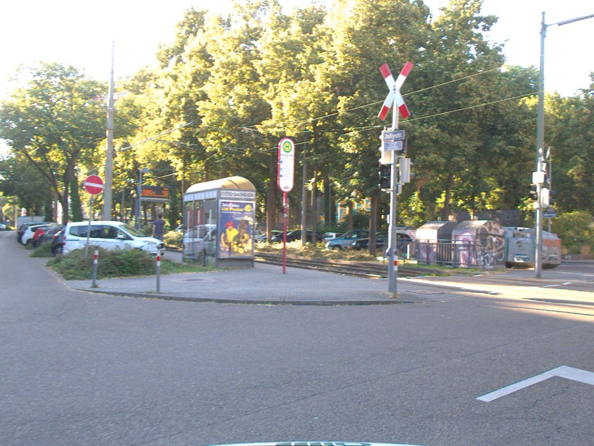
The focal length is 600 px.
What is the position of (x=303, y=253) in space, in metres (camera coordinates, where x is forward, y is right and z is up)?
(32.63, 0.36, -1.56)

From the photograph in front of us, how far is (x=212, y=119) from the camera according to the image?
3703 centimetres

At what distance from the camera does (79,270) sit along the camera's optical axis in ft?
57.4

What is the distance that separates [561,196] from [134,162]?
1673 inches

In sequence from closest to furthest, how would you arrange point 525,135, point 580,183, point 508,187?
point 525,135 < point 580,183 < point 508,187

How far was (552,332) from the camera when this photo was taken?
8.72 metres

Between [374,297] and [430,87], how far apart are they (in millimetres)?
18372

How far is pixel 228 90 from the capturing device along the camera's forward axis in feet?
125

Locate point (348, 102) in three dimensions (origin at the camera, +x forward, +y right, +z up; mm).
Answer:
(26658, 2298, 5109)

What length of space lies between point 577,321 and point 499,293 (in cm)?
440

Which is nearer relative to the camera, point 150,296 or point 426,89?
point 150,296

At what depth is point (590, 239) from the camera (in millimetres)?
40808

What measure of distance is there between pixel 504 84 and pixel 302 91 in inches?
406

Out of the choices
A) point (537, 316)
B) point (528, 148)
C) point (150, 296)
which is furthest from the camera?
point (528, 148)

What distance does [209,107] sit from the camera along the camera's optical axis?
37669 millimetres

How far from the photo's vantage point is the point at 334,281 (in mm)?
16411

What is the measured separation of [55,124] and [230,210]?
81.0ft

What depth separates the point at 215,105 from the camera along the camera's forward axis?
43.6 m

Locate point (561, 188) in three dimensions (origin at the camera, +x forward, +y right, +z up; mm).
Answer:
(46316, 20344, 2541)

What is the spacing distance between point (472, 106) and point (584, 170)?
2305 centimetres

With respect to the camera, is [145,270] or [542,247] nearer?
[145,270]

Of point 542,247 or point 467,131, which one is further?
point 467,131

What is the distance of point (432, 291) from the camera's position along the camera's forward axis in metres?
14.1
